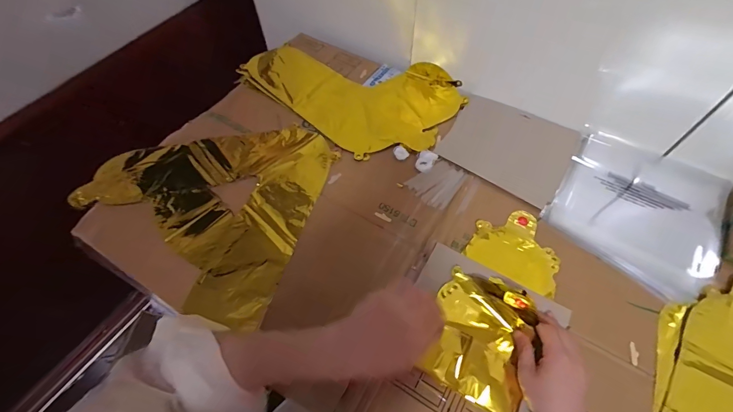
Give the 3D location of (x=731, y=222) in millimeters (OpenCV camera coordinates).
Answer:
(533, 24, 527)

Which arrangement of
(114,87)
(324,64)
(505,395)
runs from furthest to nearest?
(114,87) > (324,64) > (505,395)

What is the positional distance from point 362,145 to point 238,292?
0.304m

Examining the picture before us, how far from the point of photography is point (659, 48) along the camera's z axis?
518mm

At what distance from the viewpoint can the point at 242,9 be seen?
1.025 meters

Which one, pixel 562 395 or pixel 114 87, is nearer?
pixel 562 395

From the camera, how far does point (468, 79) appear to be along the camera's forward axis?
67.6 centimetres

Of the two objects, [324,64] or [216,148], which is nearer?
[216,148]

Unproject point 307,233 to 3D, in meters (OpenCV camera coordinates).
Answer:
(-0.087, 0.041, 0.534)

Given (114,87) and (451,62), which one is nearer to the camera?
(451,62)

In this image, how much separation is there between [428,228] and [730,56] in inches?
17.38

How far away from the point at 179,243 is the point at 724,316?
755 millimetres

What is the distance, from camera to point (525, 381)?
40.8 cm

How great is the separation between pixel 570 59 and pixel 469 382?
0.536 metres

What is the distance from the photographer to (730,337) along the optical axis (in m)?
0.459

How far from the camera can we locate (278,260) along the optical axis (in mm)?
516

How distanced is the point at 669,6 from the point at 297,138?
1.852ft

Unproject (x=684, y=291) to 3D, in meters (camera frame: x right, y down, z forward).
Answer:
(0.421, 0.113, 0.478)

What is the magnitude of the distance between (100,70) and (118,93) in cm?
6.5

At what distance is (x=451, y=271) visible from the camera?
49.7 centimetres

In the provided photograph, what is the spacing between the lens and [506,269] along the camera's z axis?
507mm

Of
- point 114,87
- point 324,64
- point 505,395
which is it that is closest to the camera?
point 505,395

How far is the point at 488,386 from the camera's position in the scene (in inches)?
16.56
